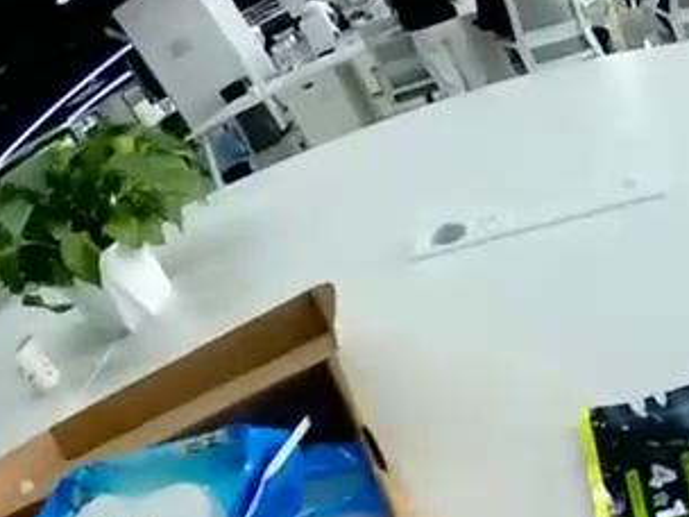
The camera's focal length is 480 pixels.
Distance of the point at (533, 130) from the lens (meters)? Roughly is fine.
0.65 meters
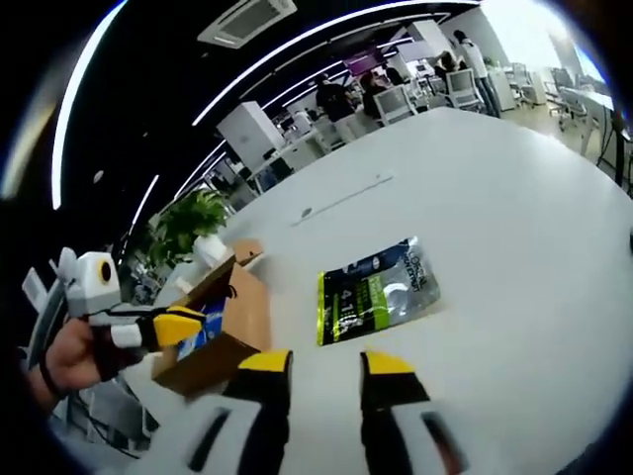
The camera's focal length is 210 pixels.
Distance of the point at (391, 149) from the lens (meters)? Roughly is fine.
0.57 meters
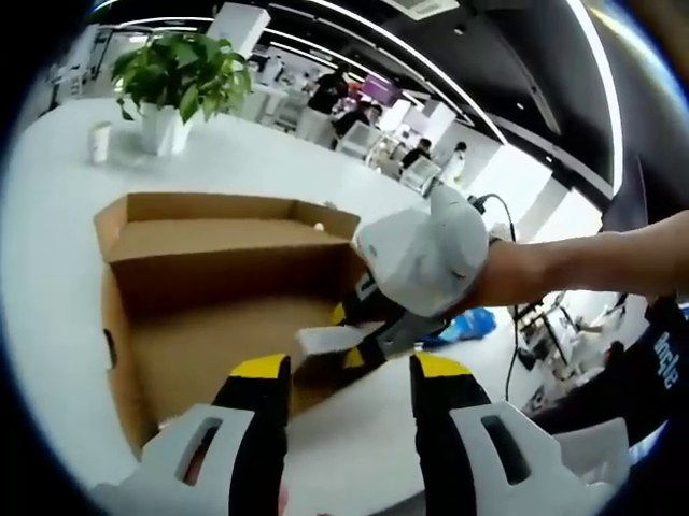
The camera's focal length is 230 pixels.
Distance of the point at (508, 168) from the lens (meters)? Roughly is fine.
4.29 meters
